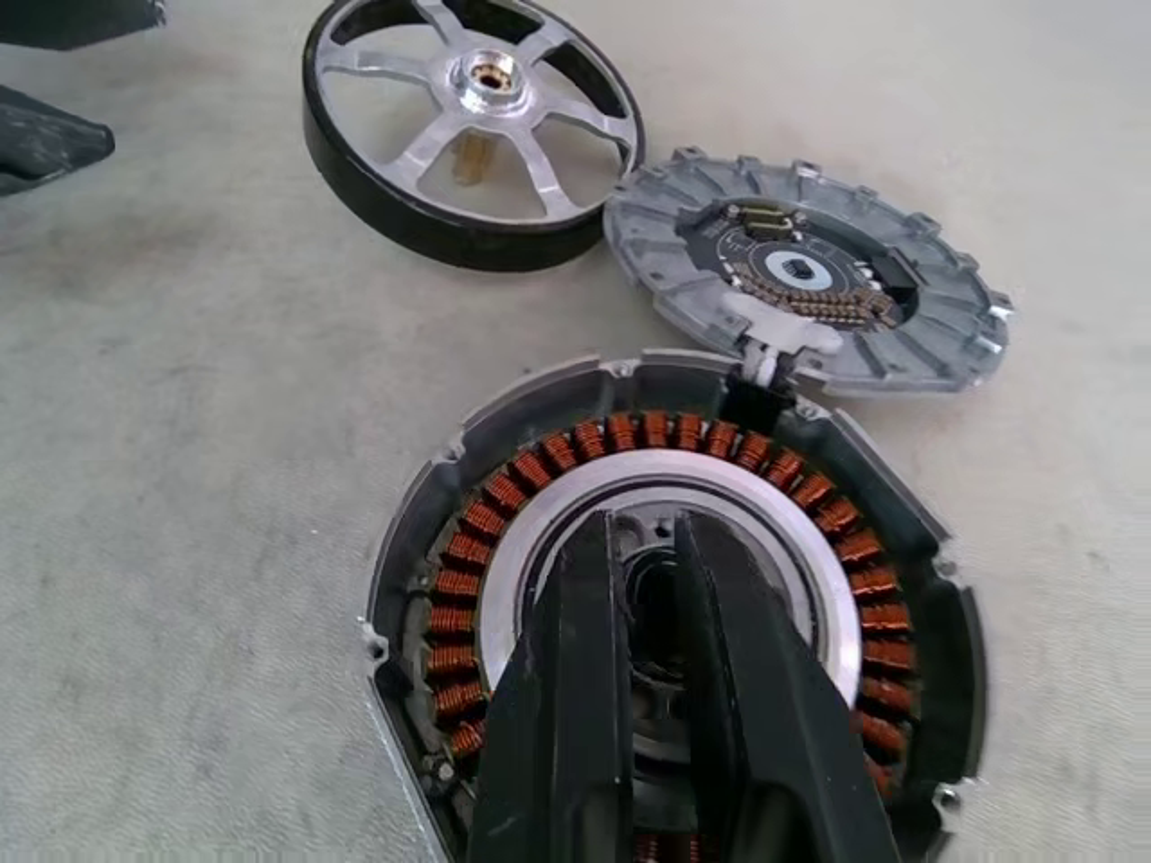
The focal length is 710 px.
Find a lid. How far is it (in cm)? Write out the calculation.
Position in the image: (768, 261)
Edge pixels: (611, 198), (998, 362)
Size in the image = sqrt((998 - 611)**2 + (362 - 198)**2) = 420 px
Real size ~ 8.9 cm
Distance from the camera = focal length * real size / size in the image = 710 * 8.9 / 420 = 15.0 cm
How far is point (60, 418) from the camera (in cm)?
15.0
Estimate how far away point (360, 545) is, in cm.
13.9
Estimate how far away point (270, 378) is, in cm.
15.9
